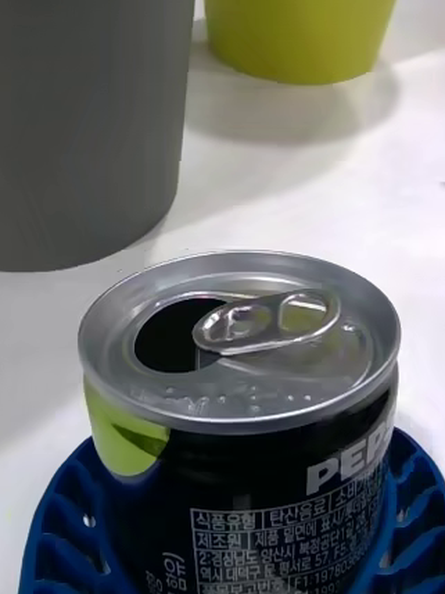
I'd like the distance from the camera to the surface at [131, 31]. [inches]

8.1 inches

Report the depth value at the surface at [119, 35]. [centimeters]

20.4 centimeters

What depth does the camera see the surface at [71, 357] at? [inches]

10.0 inches

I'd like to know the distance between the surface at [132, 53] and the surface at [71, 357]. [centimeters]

13.5 centimeters

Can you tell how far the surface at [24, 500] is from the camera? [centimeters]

21.3 centimeters

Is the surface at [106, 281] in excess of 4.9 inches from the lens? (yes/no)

yes

